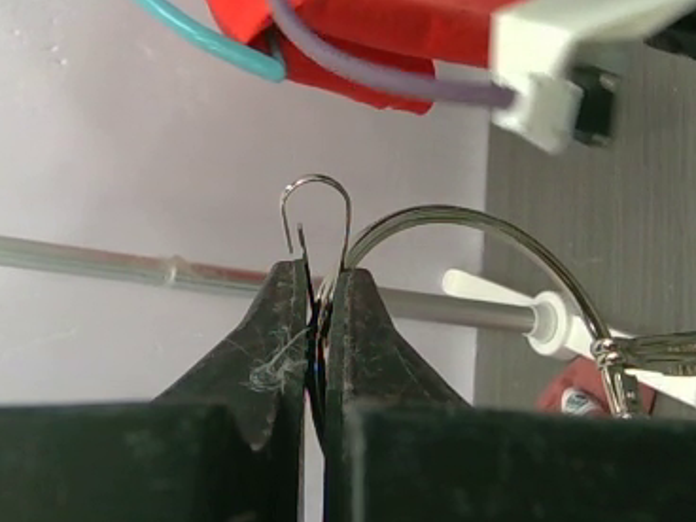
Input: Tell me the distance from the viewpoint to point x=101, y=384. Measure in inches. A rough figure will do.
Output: Looks like 27 in.
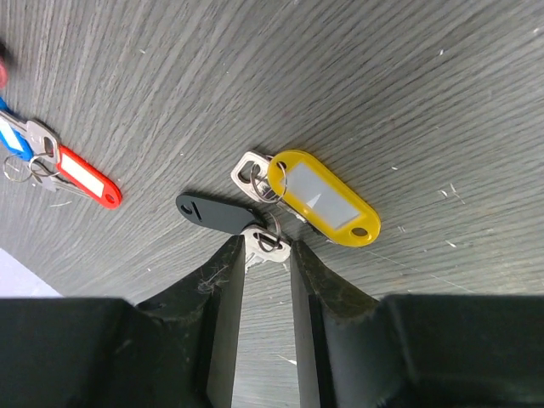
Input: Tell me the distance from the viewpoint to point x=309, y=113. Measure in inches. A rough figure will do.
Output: Looks like 4 in.
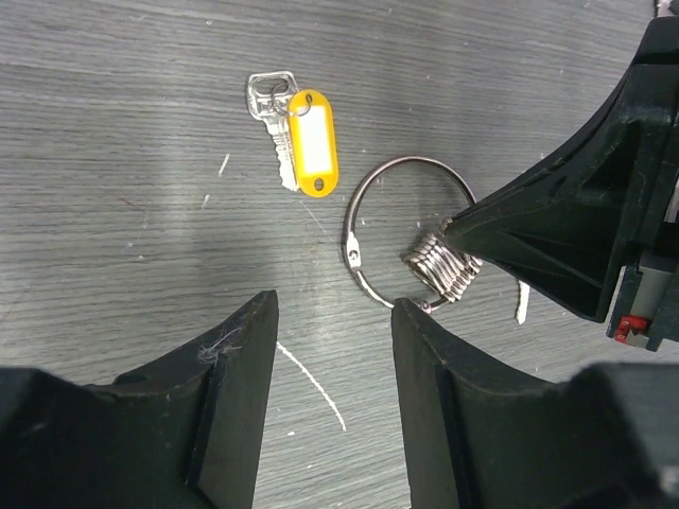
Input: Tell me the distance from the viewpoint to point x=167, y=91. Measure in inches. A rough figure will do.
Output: Looks like 7 in.
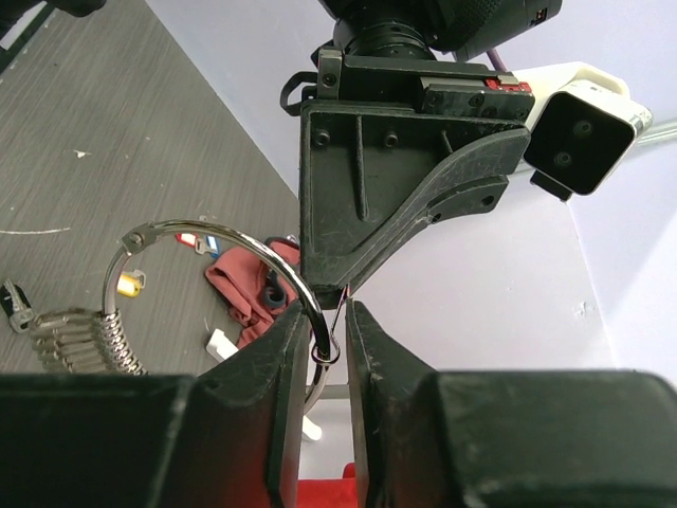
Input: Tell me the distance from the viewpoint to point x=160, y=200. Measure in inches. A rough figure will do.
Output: Looks like 24 in.
